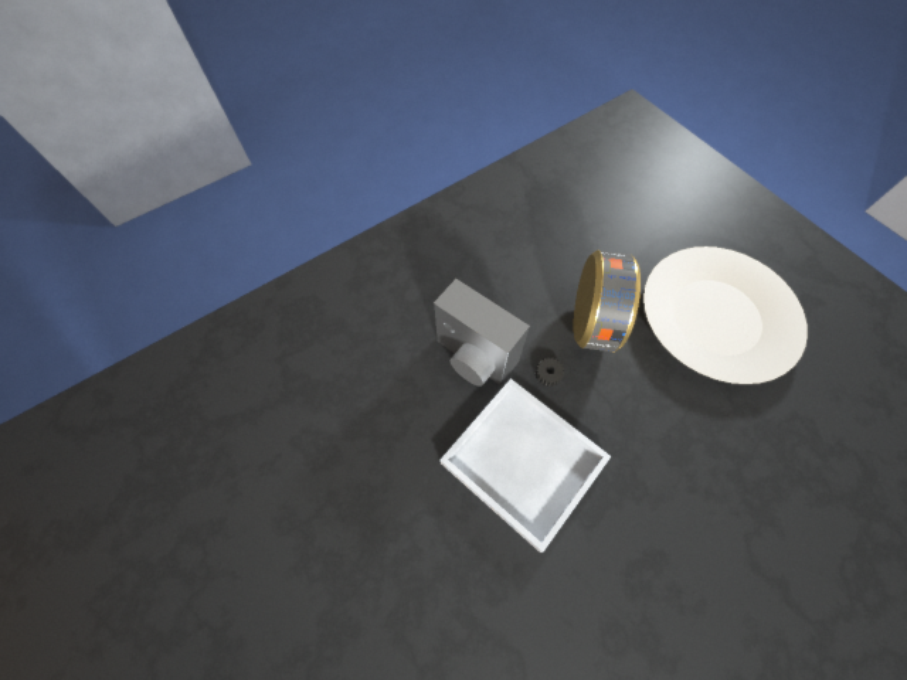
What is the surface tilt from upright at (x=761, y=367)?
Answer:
73°.
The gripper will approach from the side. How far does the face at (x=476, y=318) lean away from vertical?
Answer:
90°.
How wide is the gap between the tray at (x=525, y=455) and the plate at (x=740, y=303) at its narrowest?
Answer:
0.11 m.
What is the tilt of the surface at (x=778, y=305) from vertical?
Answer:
72°.
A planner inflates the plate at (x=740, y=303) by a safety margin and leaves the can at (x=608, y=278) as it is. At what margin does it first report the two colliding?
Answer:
0.03 m.
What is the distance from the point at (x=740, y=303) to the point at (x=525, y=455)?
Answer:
0.26 m.
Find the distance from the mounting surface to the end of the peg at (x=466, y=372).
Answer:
0.02 m.
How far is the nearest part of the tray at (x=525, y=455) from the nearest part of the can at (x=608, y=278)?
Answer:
0.06 m.
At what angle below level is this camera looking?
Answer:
64°.
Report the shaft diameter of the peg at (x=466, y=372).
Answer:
0.03 m.
